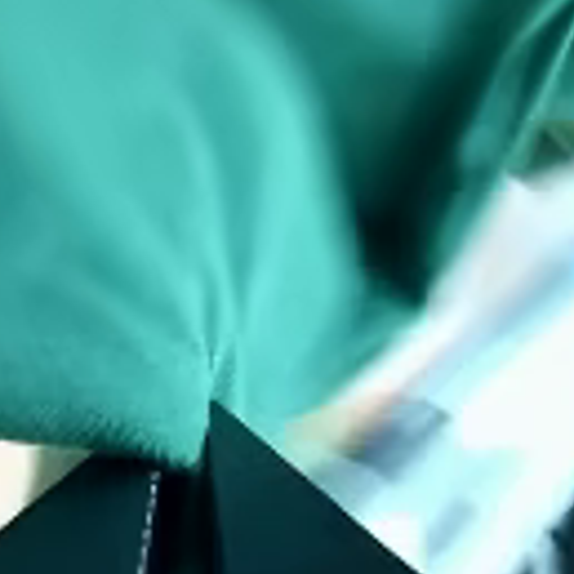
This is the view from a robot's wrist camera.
Prompt: Length of the straight line joining the surface at [509, 558] and the surface at [451, 318]?
[1] 0.06 m [2] 0.04 m [3] 0.10 m [4] 0.16 m
Response: 4

Prompt: Is the surface at [353, 407] set back farther from the camera than the surface at [558, 540]?
[1] Yes [2] No
Response: 2

Prompt: What is the depth value of the surface at [478, 429]?
[1] 0.65 m [2] 1.05 m
Response: 1

Prompt: Which one is closer to the lens, the surface at [545, 433] or the surface at [393, 482], in this image?
[1] the surface at [545, 433] [2] the surface at [393, 482]
Response: 2

Prompt: how far is it the surface at [545, 433] to the surface at [393, 482]
[1] 0.31 m [2] 0.56 m [3] 0.17 m [4] 0.10 m
Response: 3

